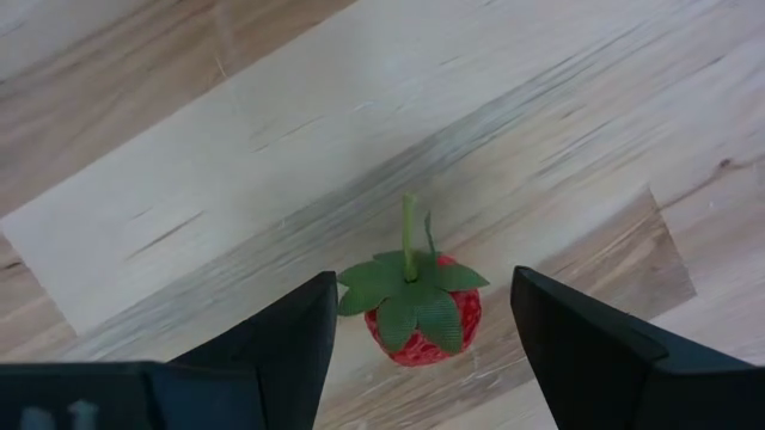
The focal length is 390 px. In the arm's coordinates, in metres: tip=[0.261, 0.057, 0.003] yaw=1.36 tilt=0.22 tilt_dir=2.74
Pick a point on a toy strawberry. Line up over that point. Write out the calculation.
Toy strawberry: at (416, 317)
Going straight down, the gripper lands at: (421, 286)
Error right in the picture ≈ -0.003 m
Error up in the picture ≈ -0.007 m
Picture right, in the arm's axes = (cos(yaw), sin(yaw)) = (cos(1.36), sin(1.36)) = (0.209, 0.978)
Picture up, in the arm's axes = (-sin(yaw), cos(yaw)) = (-0.978, 0.209)
Move = error right * picture right + error up * picture up = -0.003 * (0.209, 0.978) + (-0.007) * (-0.978, 0.209) = (0.006, -0.004) m
New position = tip + move = (0.261, 0.057) + (0.006, -0.004) = (0.267, 0.053) m
Length of the move = sqrt(0.006^2 + (-0.004)^2) = 0.007 m
Lined up before moving (within 0.02 m)? 0.007 < 0.02, so yes
